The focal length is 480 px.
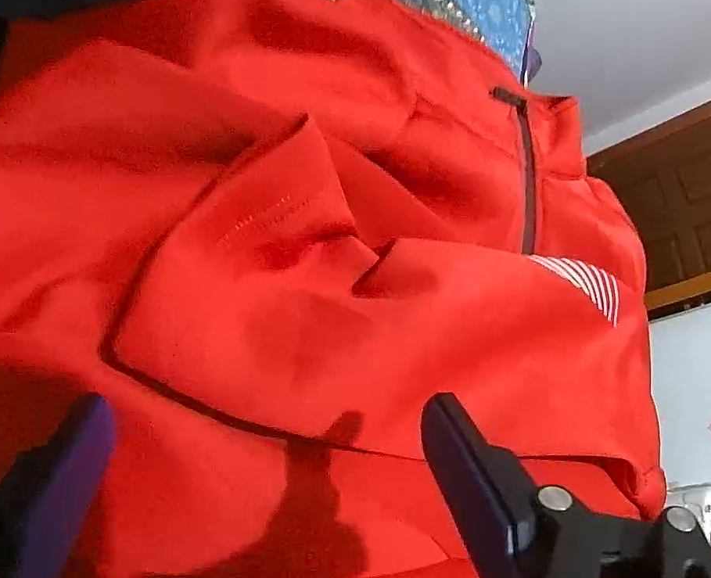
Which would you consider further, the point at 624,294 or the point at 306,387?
the point at 624,294

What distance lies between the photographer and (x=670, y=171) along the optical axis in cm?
172.7

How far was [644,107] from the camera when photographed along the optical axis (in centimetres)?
182.0

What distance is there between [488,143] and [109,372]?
8.59 inches

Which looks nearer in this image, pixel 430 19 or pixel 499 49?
pixel 430 19

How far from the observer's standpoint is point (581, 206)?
29.7 cm

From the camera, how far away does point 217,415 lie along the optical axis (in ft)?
0.436

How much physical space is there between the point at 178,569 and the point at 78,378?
0.196 ft

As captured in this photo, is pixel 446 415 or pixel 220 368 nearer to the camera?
pixel 446 415

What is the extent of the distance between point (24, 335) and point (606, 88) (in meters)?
2.197

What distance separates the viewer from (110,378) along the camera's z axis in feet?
0.391

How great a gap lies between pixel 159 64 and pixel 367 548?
0.164 meters

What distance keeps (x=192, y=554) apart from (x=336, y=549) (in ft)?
0.143

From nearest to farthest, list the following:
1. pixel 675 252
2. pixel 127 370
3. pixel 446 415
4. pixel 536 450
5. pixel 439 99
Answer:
pixel 446 415 → pixel 127 370 → pixel 536 450 → pixel 439 99 → pixel 675 252

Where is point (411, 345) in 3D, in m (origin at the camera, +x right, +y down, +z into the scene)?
(0.019, 0.019, 0.160)

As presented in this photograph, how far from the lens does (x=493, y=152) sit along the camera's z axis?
9.73 inches

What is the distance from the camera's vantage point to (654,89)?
170.1cm

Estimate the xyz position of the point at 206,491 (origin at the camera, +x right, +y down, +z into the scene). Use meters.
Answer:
(-0.039, 0.056, 0.120)

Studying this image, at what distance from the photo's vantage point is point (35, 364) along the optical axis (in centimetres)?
10.7

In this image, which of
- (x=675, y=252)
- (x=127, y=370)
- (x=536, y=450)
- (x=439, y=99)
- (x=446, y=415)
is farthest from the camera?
(x=675, y=252)

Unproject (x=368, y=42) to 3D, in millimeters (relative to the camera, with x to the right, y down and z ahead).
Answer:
(8, -98, 176)

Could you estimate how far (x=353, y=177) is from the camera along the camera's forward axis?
177 mm

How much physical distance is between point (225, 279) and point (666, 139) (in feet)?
7.481
